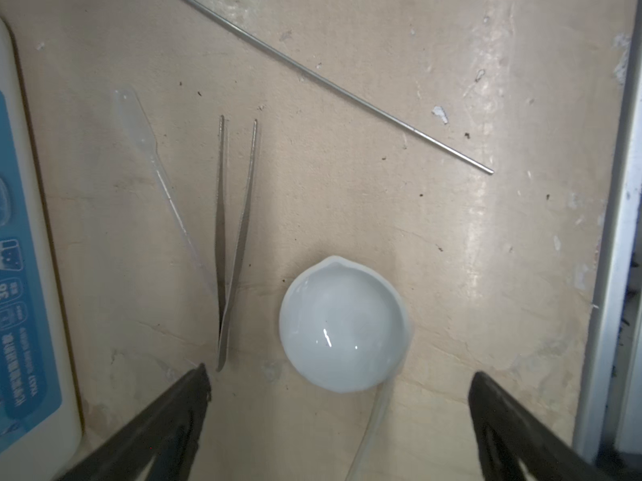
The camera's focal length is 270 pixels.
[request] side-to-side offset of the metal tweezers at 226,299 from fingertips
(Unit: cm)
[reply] Left 6.6 centimeters
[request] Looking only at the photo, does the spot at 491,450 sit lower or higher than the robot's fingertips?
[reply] Lower
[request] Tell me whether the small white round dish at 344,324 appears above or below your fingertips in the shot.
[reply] Above
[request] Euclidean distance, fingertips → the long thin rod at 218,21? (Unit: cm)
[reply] 17.4 centimeters
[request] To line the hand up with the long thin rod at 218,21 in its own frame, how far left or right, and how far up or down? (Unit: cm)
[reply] Left 6.1 centimeters, up 11.7 centimeters
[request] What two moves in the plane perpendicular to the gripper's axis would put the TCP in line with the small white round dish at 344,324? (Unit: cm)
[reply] Right 0.5 centimeters, down 2.2 centimeters
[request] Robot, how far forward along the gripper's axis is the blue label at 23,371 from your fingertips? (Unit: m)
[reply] 0.046 meters
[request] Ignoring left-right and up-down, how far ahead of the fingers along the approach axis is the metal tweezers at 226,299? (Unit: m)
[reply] 0.069 meters
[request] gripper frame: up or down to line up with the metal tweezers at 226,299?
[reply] Down
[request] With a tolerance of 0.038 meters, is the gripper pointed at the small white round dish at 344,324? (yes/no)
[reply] Yes
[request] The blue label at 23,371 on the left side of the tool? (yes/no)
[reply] Yes
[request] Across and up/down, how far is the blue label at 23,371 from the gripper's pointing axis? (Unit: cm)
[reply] Left 18.0 centimeters, down 5.0 centimeters
